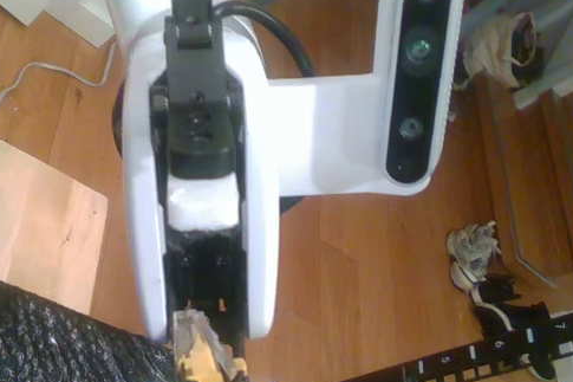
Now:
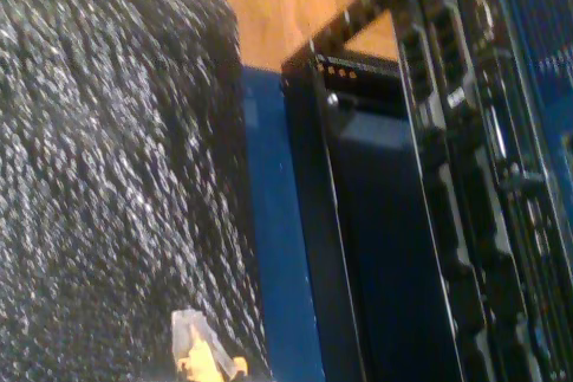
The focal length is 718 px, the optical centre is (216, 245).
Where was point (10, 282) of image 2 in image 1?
out of view
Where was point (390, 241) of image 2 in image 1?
out of view
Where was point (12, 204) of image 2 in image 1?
out of view
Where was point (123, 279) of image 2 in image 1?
out of view
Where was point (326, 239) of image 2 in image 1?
out of view
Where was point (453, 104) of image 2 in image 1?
out of view
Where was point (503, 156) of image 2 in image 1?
out of view
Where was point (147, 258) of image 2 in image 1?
out of view
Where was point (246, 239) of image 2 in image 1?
out of view
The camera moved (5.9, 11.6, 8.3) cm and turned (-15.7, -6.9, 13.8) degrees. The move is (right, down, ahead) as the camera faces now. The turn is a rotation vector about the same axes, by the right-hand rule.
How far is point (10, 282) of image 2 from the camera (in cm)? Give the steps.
Same point in image 1: out of view, so can't triangulate
Depth ≈ 41.5 cm
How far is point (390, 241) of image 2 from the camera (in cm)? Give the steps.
Same point in image 1: out of view, so can't triangulate
Depth ≈ 63.1 cm
